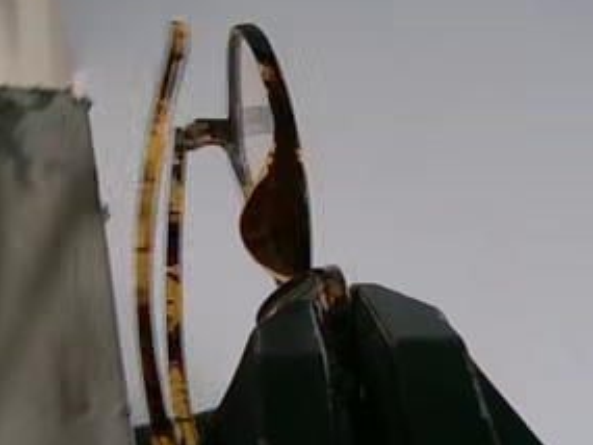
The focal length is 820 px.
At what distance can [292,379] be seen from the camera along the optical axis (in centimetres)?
7.3

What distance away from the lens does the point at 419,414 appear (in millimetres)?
69

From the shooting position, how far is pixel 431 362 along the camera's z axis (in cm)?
7.5

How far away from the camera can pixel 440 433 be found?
0.223ft
